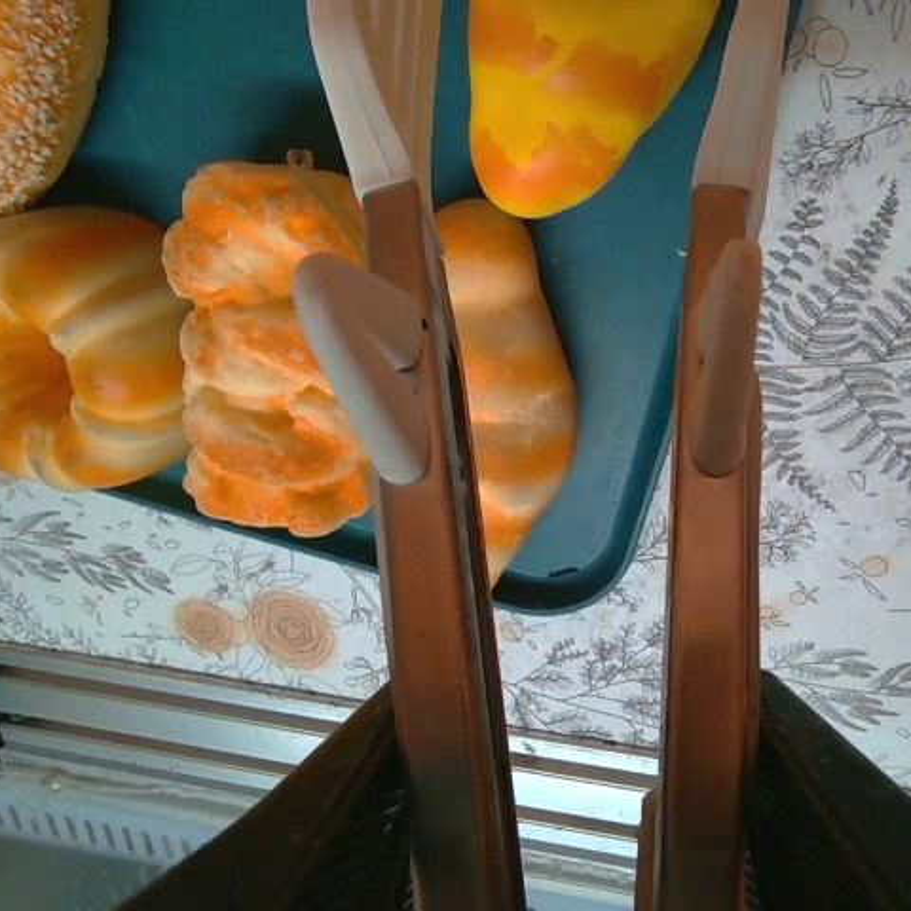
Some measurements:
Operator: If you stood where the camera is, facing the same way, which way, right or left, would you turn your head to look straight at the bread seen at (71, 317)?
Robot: Left
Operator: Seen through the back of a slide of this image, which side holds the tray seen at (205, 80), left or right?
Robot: Right
